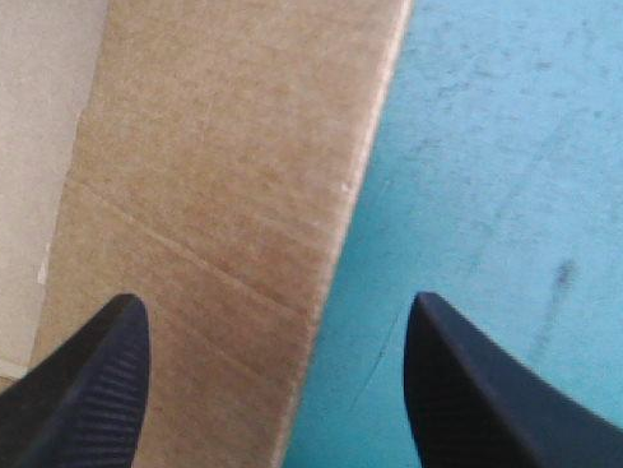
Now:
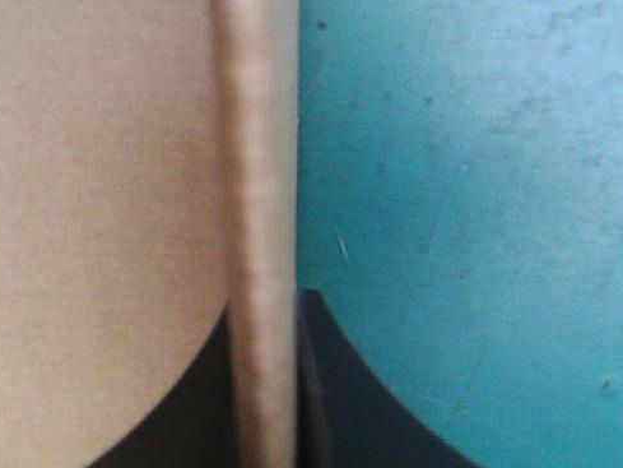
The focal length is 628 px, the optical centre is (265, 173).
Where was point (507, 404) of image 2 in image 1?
hidden
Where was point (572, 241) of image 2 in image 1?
[454, 233]
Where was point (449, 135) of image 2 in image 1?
[377, 160]
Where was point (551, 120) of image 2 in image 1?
[440, 153]
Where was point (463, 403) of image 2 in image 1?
[384, 349]
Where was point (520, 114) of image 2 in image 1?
[421, 148]
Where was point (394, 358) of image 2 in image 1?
[338, 316]
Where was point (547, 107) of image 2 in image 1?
[437, 145]
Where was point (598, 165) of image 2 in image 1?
[469, 183]
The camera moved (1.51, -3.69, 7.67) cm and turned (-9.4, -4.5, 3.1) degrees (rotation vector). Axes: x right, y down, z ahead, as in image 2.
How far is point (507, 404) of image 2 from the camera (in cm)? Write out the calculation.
In image 1: hidden, so can't triangulate
Estimated depth ~ 16.8 cm
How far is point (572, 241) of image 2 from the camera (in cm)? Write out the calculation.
In image 1: (454, 233)
Lens distortion: small
Corrected for the turn = (454, 233) rotated by (9.4, 4.5, -3.1) degrees = (509, 118)
Disparity in y = 118 - 241 = -123 px
Pixels from centre = 118 - 173 = -55 px
Depth = (focal length * move down - pixels from centre * move ahead) / disparity = (628 * (-3.69) - (-55) * 7.67) / (-123) = (-2317.32 - (-421.85)) / (-123) = -1895.47 / (-123) = 15.4 cm
